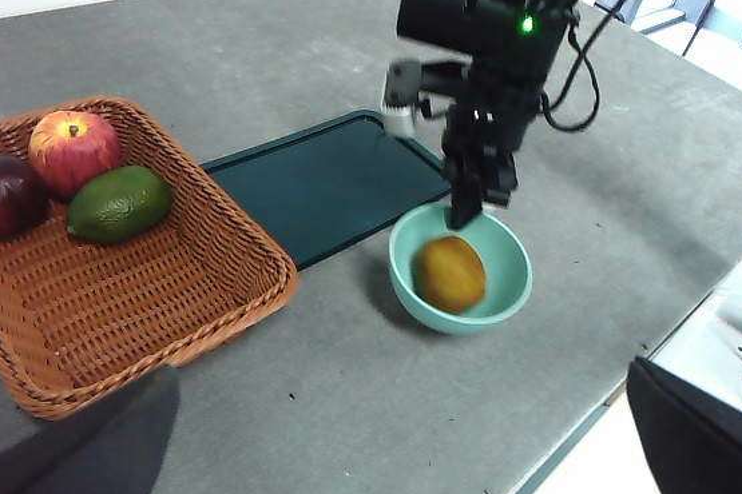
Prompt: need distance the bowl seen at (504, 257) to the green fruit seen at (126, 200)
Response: 12.5 inches.

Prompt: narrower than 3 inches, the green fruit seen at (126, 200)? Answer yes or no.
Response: Yes.

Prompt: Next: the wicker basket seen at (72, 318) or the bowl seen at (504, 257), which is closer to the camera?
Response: The wicker basket.

